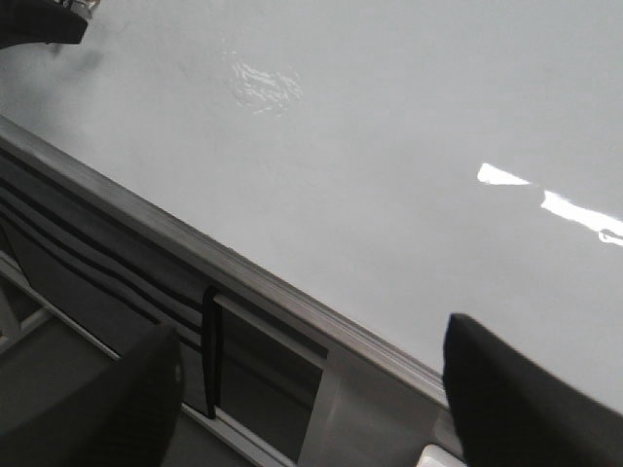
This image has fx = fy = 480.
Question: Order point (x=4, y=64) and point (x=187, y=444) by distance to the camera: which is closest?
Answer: Point (x=4, y=64) is closer to the camera.

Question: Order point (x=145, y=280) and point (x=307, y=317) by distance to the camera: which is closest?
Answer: Point (x=307, y=317) is closer to the camera.

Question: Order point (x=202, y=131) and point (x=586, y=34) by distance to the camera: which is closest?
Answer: Point (x=586, y=34) is closer to the camera.

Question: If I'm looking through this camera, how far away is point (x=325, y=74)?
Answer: Depth: 34 centimetres.

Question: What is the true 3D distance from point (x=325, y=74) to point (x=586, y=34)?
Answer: roughly 16 centimetres

